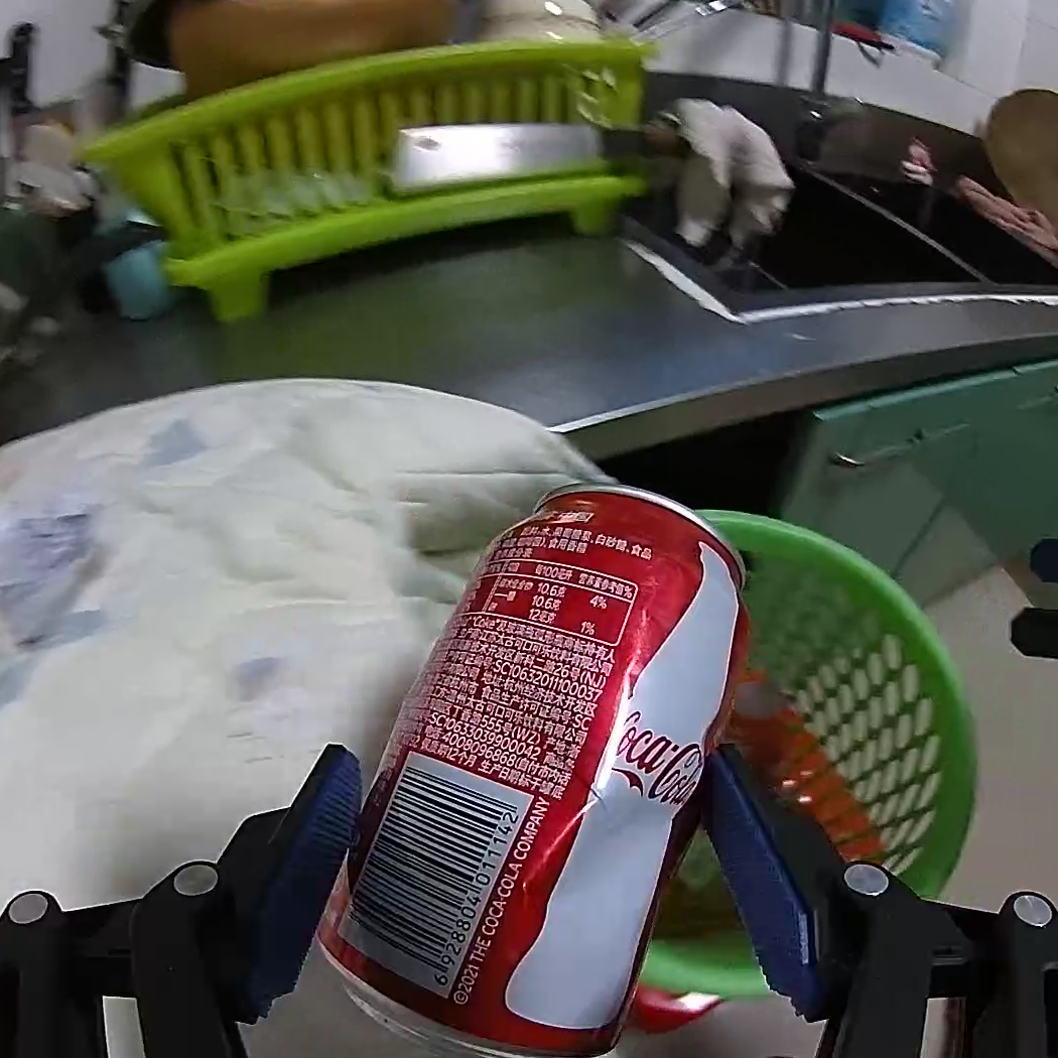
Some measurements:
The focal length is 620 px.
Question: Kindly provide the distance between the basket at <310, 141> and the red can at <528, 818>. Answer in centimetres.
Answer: 41.9 centimetres

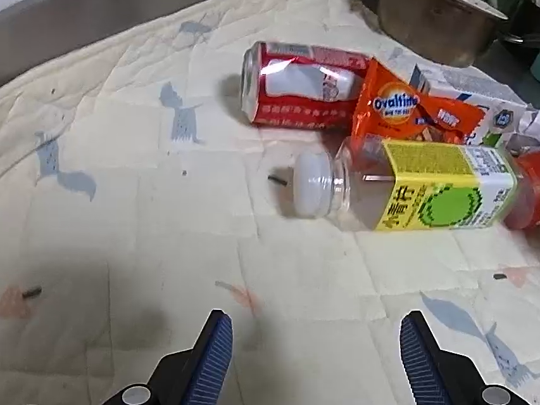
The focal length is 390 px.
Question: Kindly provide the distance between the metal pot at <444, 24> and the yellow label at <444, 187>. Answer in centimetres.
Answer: 30.5 centimetres

